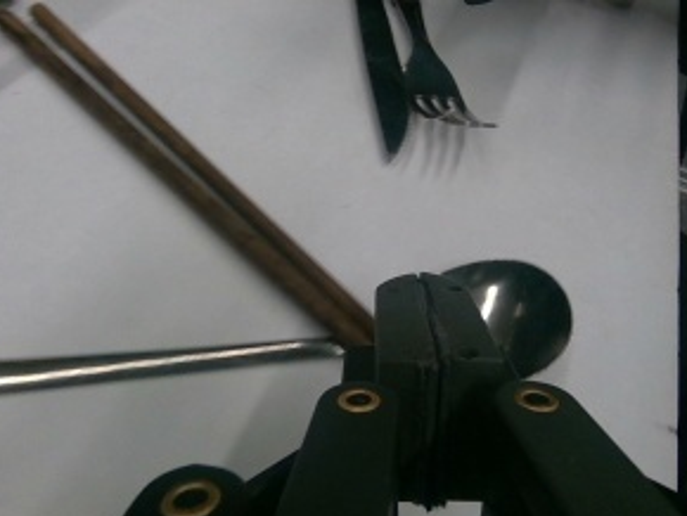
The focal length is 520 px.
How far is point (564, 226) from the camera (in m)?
0.18
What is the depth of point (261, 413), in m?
0.13
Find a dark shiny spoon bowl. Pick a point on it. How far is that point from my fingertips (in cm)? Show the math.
Where the fingertips would meet: at (415, 318), depth ≈ 11.4 cm
Dark shiny spoon bowl: at (515, 306), depth ≈ 12.1 cm
Forward = object depth - fingertip depth = 12.1 - 11.4 = 0.7 cm
Right of the fingertips ≈ 2.4 cm
Down from the fingertips ≈ -0.2 cm
Distance = sqrt(forward^2 + right^2 + down^2) = sqrt(0.7^2 + 2.4^2 + (-0.2)^2) = 2.5 cm
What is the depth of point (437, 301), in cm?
9.5
